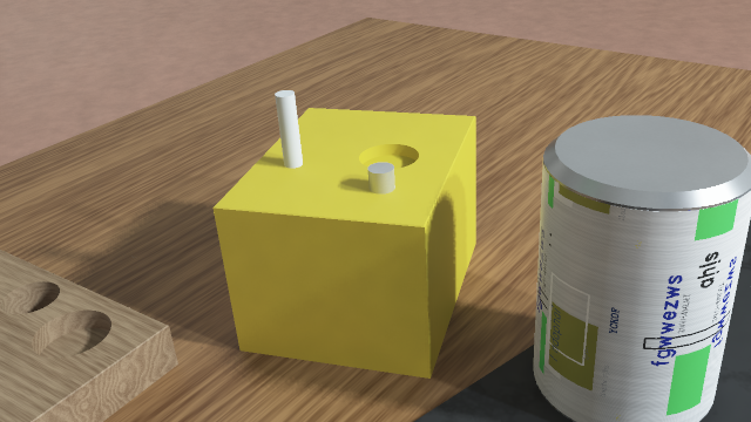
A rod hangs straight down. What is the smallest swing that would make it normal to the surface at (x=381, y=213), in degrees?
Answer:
0
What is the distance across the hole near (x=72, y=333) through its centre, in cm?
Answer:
3.5
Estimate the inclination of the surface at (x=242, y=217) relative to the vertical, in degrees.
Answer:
0
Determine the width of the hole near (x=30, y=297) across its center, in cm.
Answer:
2.8
